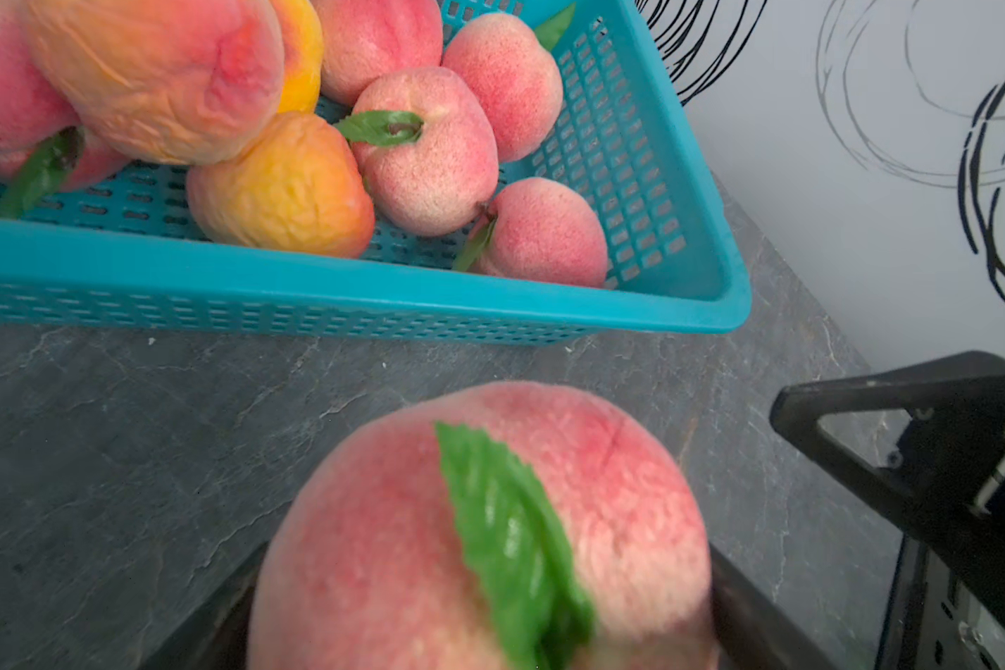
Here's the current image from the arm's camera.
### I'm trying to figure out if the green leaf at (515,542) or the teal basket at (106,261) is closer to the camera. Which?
The green leaf.

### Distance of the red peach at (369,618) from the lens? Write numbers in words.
Sixty-three millimetres.

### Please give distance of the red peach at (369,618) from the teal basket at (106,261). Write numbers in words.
Ninety-two millimetres.

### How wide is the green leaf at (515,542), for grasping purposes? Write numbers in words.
Thirteen millimetres.

